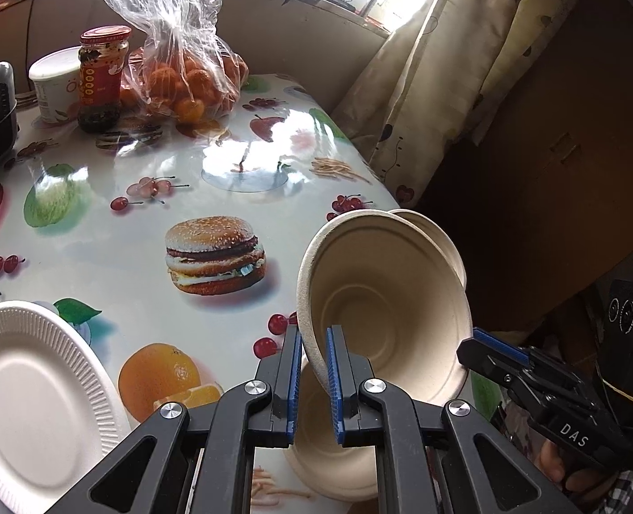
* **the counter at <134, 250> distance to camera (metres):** 0.202
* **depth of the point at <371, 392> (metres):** 0.076
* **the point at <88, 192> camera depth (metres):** 0.202
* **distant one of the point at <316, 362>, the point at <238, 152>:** point at <238, 152>
